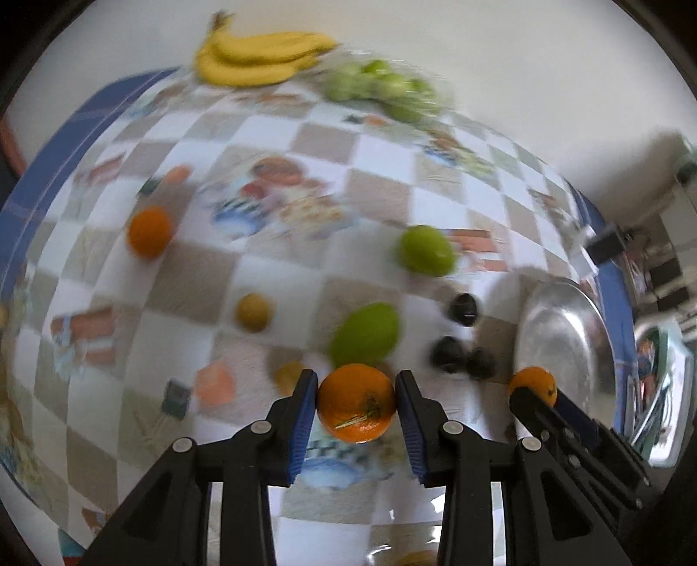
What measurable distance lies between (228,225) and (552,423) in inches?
10.15

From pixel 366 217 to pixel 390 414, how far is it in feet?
0.558

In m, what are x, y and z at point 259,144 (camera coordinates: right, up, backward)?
(-0.096, 0.167, -0.226)

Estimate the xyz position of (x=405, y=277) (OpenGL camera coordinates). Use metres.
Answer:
(0.043, 0.024, -0.216)

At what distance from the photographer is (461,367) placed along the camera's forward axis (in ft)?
0.602

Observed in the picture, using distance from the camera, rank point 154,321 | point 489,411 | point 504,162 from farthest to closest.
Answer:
point 504,162
point 489,411
point 154,321

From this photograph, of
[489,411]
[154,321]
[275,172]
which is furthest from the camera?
[275,172]

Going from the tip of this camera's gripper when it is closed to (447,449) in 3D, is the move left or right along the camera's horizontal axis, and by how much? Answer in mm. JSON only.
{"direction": "right", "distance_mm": 30}

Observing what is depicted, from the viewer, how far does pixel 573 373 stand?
23.5cm

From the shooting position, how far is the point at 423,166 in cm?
26.6

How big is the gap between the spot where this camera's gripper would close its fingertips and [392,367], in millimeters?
67

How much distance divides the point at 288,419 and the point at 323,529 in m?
0.130

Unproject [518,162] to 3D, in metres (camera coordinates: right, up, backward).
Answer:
(0.278, 0.243, -0.339)

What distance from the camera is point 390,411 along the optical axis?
4.43 inches

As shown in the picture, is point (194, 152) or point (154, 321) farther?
point (194, 152)

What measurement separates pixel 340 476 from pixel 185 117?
410mm

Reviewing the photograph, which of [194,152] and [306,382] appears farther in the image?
[194,152]

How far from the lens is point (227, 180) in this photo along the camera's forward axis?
20.5cm

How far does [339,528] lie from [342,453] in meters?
0.062

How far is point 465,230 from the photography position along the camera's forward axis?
250mm

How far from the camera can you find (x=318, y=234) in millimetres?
210

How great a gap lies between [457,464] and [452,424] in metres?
0.018

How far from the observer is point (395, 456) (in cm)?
16.8

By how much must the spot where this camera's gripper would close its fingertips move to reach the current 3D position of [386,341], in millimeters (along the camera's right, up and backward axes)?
(21, 13, -33)

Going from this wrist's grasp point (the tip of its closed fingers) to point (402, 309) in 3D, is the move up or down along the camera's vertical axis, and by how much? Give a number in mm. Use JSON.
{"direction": "up", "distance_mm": 32}

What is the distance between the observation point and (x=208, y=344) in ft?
0.539

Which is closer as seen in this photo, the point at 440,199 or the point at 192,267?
the point at 192,267
